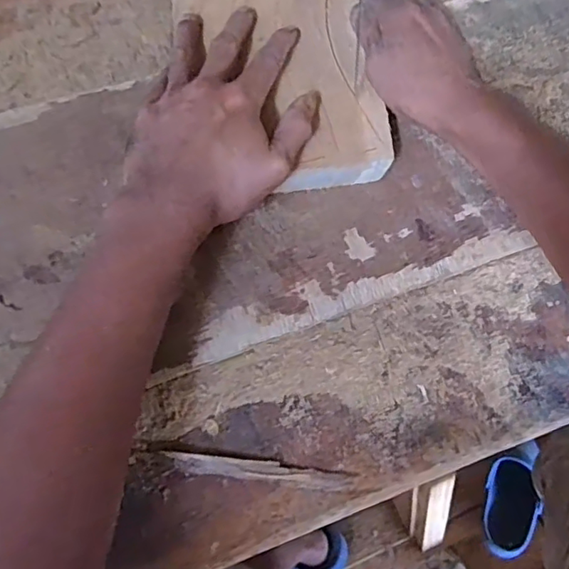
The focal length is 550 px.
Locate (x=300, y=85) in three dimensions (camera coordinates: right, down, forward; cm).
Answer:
(1.3, -15.1, 40.8)

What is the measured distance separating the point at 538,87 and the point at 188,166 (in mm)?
300

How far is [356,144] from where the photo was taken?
388 millimetres

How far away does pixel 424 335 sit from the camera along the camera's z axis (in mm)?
368

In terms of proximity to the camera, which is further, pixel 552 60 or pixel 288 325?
pixel 552 60

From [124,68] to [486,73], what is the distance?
29.9cm

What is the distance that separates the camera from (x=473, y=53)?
442mm

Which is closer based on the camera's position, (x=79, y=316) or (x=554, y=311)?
(x=79, y=316)

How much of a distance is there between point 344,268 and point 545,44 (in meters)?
0.279

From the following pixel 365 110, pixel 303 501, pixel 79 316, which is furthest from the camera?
pixel 365 110

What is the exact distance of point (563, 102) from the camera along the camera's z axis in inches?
16.61

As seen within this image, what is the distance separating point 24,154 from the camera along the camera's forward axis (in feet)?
1.395

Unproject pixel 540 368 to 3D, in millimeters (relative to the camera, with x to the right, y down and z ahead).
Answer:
(174, 57, 356)

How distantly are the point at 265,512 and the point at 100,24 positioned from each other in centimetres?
41.1

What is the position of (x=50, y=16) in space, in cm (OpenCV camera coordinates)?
(-19.6, -23.0, 48.6)

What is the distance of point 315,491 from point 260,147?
0.218 m

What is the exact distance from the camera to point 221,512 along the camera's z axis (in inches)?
13.34

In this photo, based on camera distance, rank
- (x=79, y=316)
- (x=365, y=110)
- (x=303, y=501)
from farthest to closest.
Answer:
(x=365, y=110)
(x=303, y=501)
(x=79, y=316)

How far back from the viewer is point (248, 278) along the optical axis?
0.381m

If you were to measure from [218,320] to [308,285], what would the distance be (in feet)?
0.210

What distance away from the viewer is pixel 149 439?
1.164ft

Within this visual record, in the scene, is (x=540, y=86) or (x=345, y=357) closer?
(x=345, y=357)

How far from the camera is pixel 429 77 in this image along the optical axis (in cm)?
36.7
